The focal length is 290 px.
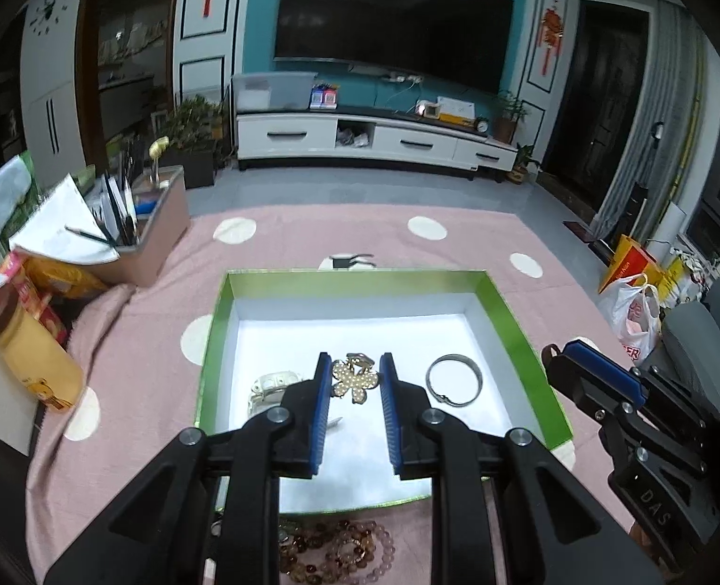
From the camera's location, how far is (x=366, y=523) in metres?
0.17

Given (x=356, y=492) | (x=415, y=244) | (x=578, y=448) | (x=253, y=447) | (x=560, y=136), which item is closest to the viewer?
(x=253, y=447)

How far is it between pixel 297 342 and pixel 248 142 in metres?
1.62

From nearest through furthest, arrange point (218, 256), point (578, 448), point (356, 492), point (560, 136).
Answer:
point (356, 492) → point (578, 448) → point (218, 256) → point (560, 136)

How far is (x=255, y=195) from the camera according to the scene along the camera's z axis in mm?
1401

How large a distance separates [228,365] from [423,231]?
1.236 ft

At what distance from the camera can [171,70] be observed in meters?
1.16

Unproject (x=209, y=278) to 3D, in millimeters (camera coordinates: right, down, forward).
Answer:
(-194, -17, 338)

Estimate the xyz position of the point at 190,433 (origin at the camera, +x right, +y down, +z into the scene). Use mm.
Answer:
(-48, 41, 66)

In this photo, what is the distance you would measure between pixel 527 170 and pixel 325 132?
6.530 ft

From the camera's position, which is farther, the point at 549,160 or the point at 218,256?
the point at 549,160

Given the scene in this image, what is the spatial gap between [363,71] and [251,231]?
71.04 inches

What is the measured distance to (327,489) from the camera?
7.52 inches

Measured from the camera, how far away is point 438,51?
56.39 inches

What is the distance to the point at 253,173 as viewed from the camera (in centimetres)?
158.8

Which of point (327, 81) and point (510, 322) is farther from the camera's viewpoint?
point (327, 81)

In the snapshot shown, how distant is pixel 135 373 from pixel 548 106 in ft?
10.22

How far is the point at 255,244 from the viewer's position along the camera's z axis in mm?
399

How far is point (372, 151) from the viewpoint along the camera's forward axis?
5.558 feet

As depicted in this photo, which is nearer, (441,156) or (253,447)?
(253,447)

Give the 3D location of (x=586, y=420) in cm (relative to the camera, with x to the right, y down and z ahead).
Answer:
(28.0, 15.8, 24.8)

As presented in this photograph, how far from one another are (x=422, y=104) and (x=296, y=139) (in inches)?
38.04

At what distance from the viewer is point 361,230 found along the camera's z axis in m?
0.46
